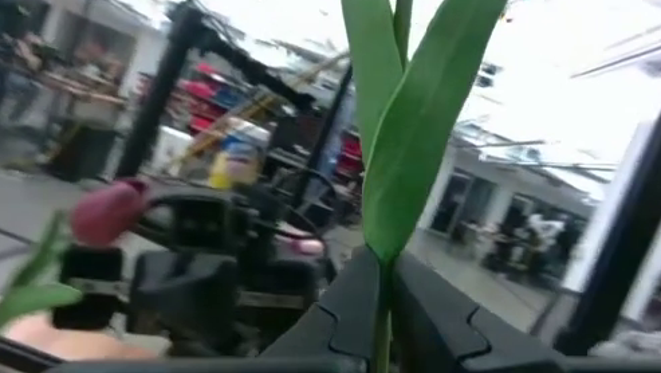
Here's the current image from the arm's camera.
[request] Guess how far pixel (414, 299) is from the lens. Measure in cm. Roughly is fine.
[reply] about 8 cm
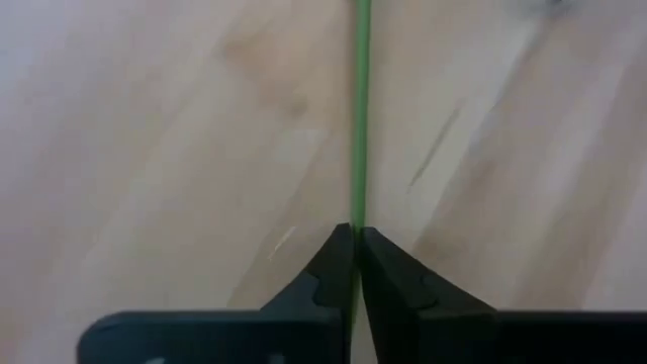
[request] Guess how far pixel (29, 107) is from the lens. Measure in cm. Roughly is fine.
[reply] about 7 cm
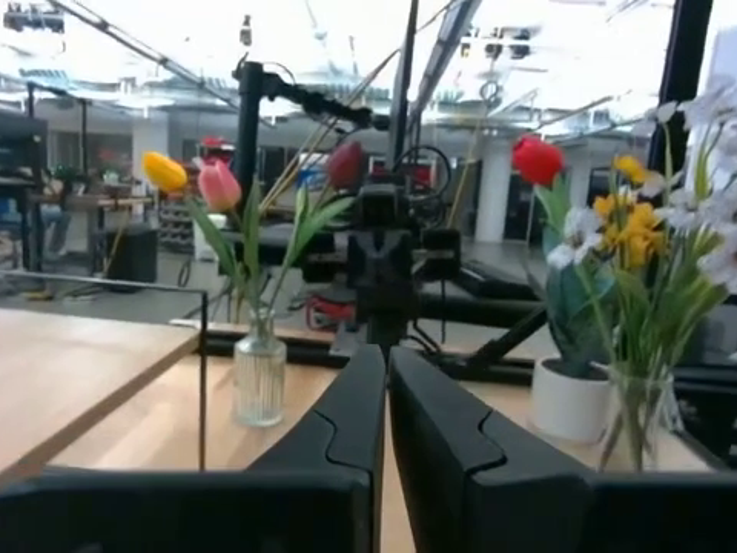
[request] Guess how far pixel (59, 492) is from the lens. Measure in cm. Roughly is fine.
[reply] about 3 cm
